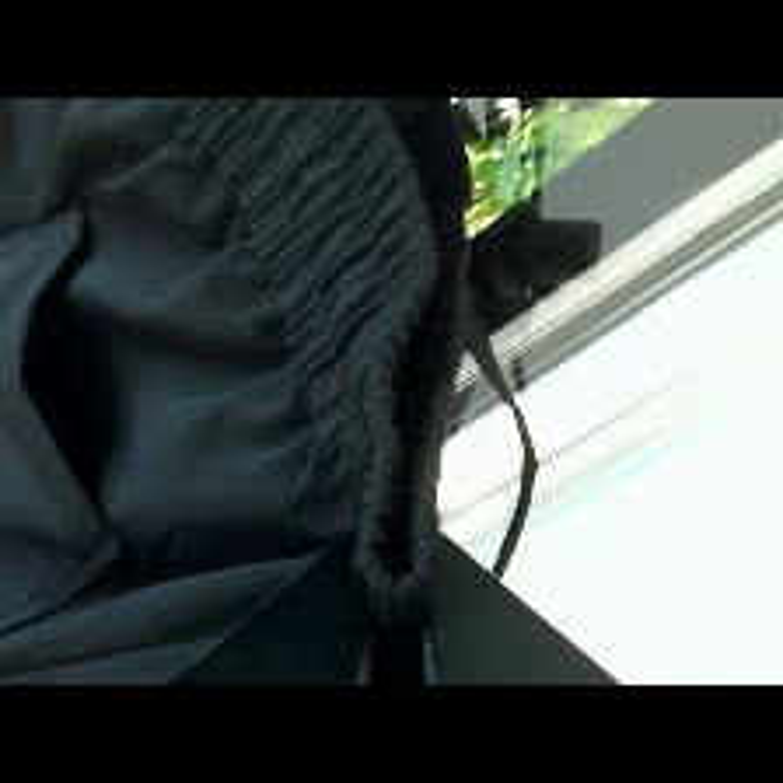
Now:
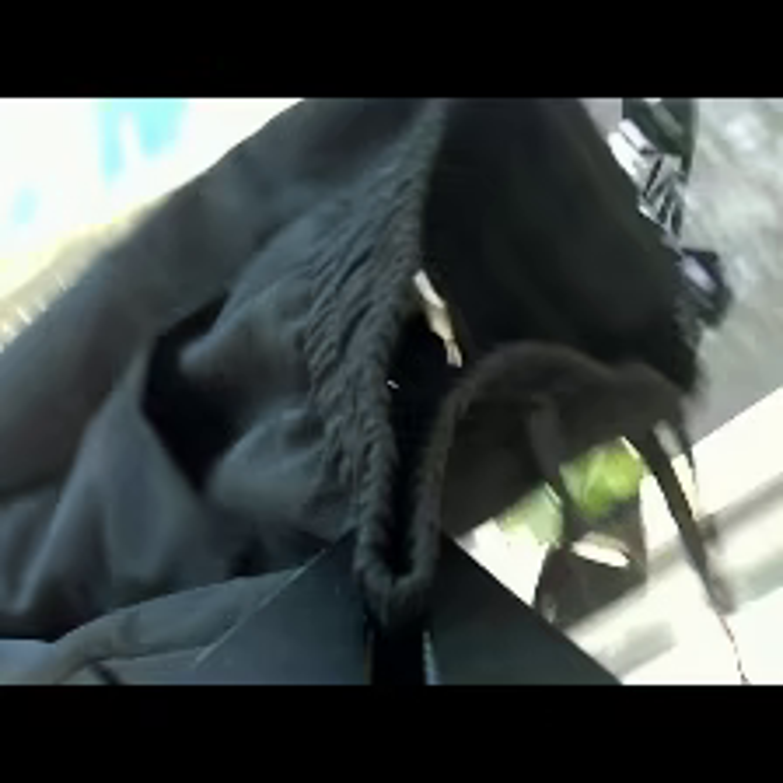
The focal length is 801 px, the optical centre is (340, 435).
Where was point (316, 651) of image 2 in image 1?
on the gripper
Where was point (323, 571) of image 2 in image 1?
on the gripper
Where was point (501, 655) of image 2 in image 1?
on the gripper
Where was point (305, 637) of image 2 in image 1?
on the gripper
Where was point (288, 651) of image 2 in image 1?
on the gripper
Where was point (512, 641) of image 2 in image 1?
on the gripper
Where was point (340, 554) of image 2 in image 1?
on the gripper
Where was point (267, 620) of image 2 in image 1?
on the gripper
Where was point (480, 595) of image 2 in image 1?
on the gripper
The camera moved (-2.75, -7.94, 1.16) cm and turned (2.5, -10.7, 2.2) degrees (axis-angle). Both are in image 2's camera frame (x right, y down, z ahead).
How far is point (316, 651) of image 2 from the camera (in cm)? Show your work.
In image 1: it moves with the camera, so can't triangulate
Estimated depth ≈ 11.1 cm
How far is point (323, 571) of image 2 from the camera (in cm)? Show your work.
In image 1: it moves with the camera, so can't triangulate
Estimated depth ≈ 14.0 cm
